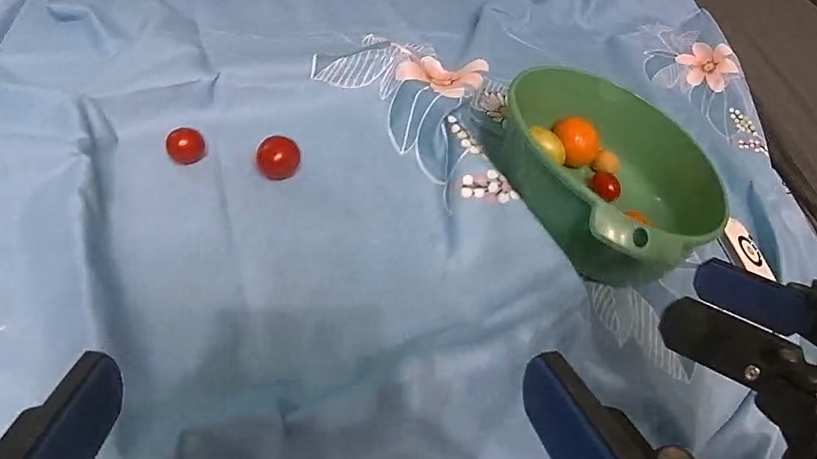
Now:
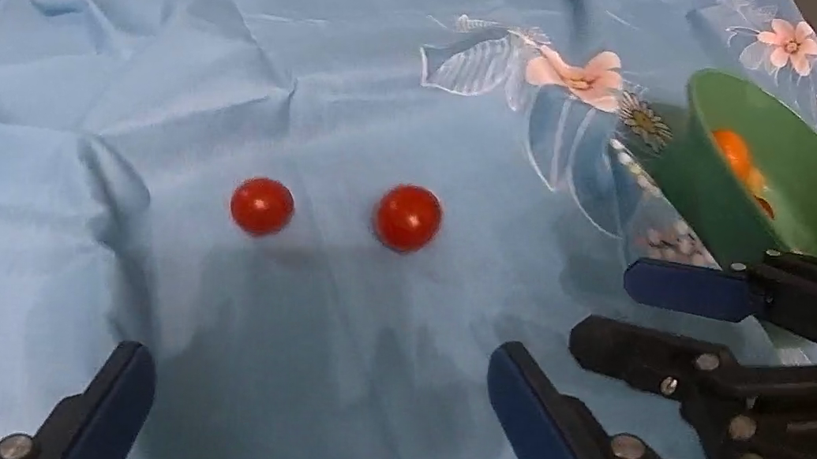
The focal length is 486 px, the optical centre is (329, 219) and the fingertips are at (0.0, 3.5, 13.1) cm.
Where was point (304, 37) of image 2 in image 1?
[239, 46]
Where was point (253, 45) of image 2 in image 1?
[199, 49]
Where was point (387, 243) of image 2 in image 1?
[261, 172]
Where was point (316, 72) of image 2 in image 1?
[235, 67]
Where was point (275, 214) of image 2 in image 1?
[192, 150]
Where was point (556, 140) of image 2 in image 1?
[409, 118]
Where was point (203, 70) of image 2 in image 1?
[162, 63]
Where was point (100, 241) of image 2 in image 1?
[82, 151]
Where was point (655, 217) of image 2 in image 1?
[471, 167]
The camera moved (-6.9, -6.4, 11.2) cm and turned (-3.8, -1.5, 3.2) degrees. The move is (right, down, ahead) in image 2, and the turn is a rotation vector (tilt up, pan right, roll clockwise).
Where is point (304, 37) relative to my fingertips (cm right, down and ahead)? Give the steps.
Same point in image 1: (239, 46)
Lens distortion: too large to triangulate
Depth by eye ≈ 31.5 cm
Right of the camera ≈ -1.7 cm
Down from the camera ≈ -12.4 cm
From the fingertips = (right, down, depth) - fingertips = (-1.7, -12.4, 31.5) - (0.0, 3.5, 13.1) = (-1.7, -15.9, 18.4) cm
Would the fingertips close on that exact spot? no
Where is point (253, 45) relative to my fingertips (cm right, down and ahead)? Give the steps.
Same point in image 1: (199, 49)
Lens distortion: too large to triangulate
Depth by eye ≈ 28.2 cm
Right of the camera ≈ -4.6 cm
Down from the camera ≈ -10.7 cm
From the fingertips = (right, down, depth) - fingertips = (-4.6, -10.7, 28.2) - (0.0, 3.5, 13.1) = (-4.6, -14.2, 15.1) cm
Would the fingertips close on that exact spot? no
